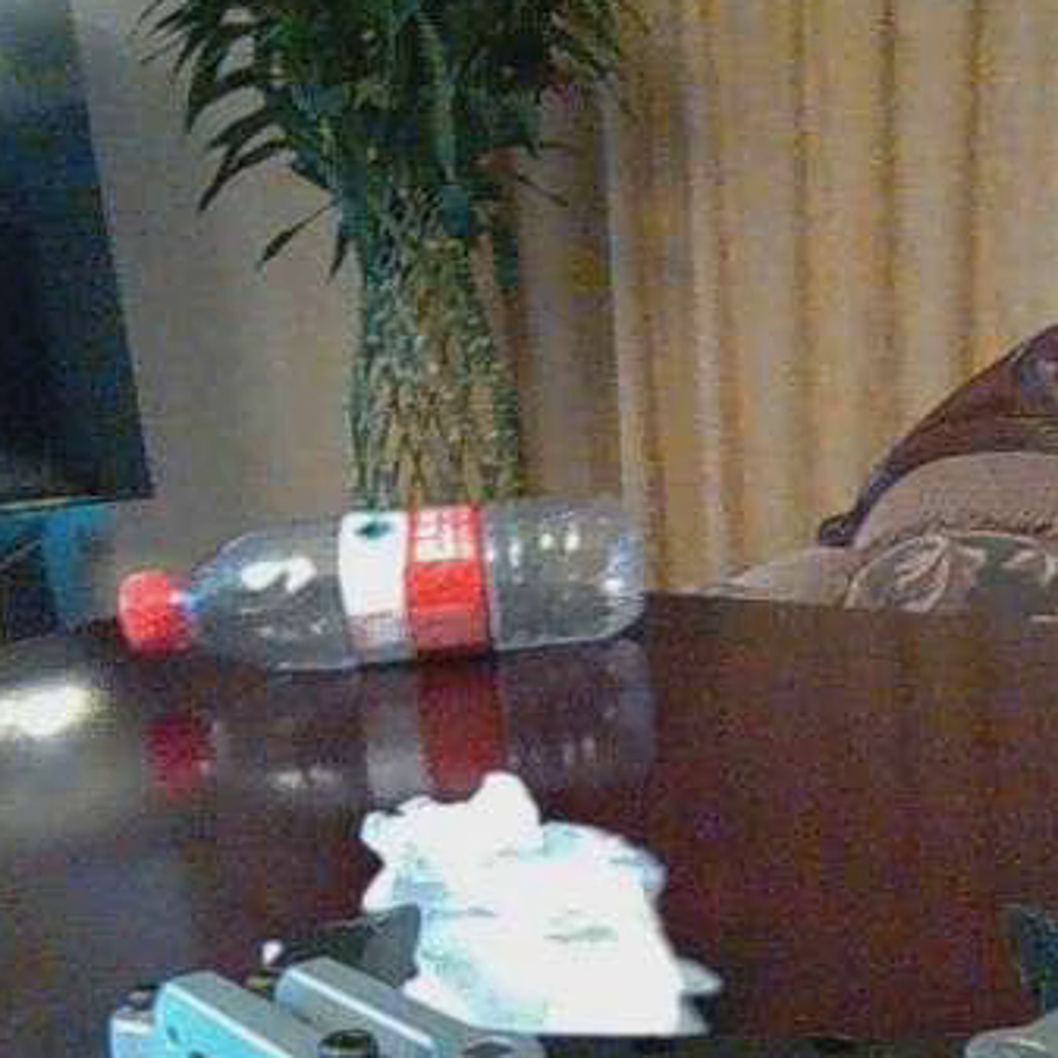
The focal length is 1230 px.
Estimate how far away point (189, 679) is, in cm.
50.5
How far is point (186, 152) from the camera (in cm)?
254.2
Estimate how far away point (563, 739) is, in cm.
39.8
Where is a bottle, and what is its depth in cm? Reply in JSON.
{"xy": [365, 588], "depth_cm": 47.9}
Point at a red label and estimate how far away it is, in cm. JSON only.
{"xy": [441, 572], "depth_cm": 48.2}
